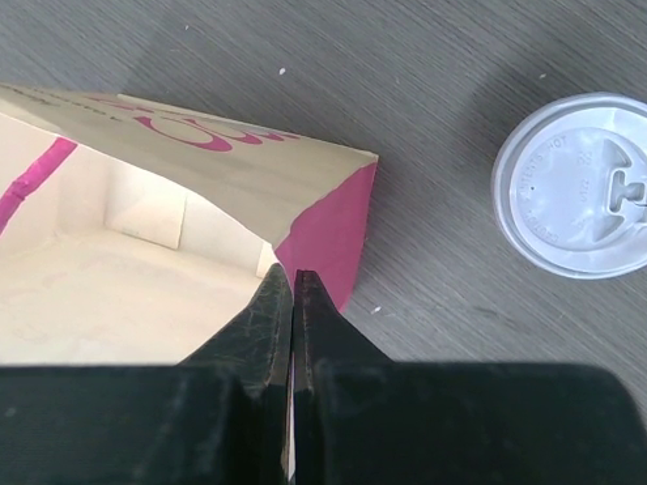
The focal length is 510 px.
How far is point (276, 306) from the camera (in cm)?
10.8
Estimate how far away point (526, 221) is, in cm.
24.9
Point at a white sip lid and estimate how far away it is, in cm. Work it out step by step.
Pixel: (595, 183)
Edges: (566, 99), (625, 273)
Size in pixels = √((625 - 566)² + (273 - 99)²) = 184 px
Actual size ≈ 8.8 cm
Distance = focal length · actual size / size in pixels = 510 · 8.8 / 184 = 24.4 cm
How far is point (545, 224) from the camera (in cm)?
24.8
